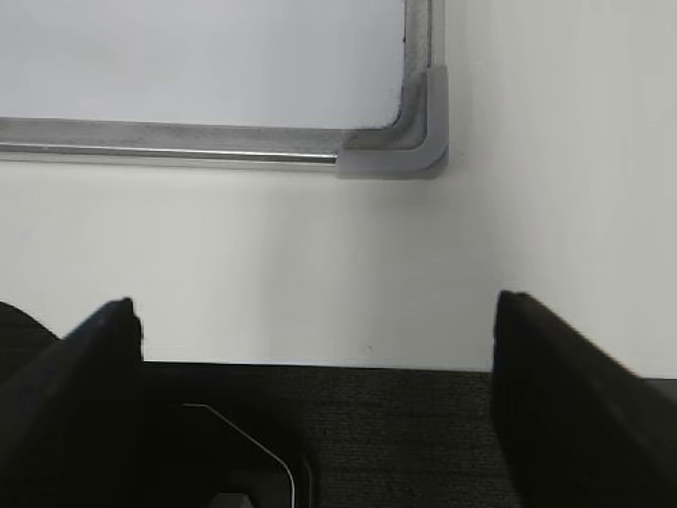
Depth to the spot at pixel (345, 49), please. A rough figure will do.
Roughly 11 inches from the viewpoint.
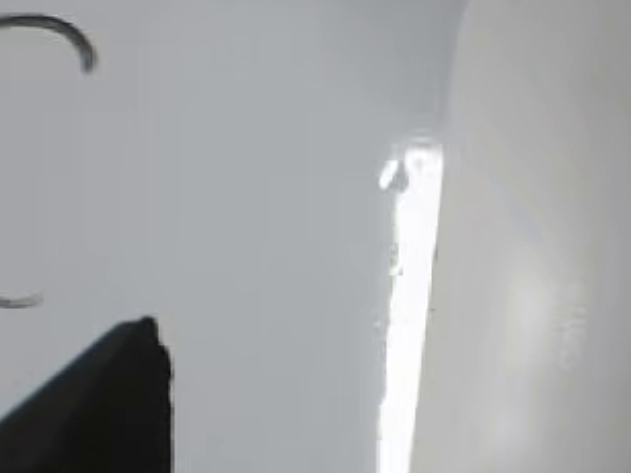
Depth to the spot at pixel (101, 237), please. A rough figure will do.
Roughly 10 inches from the viewpoint.
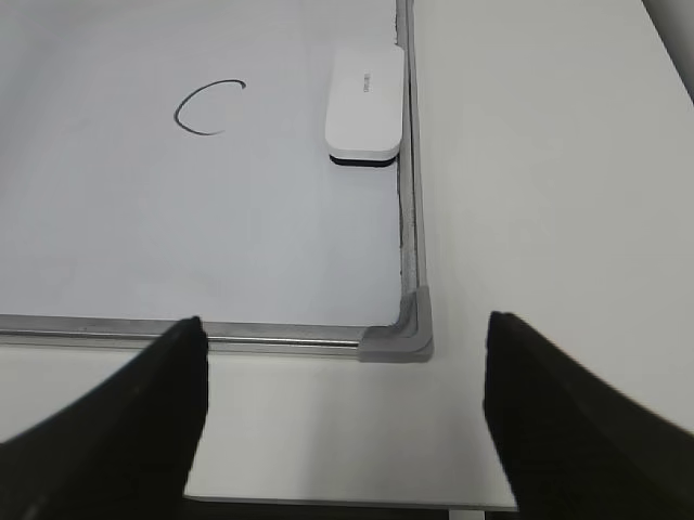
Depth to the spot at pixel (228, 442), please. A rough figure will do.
Roughly 12 inches from the viewpoint.
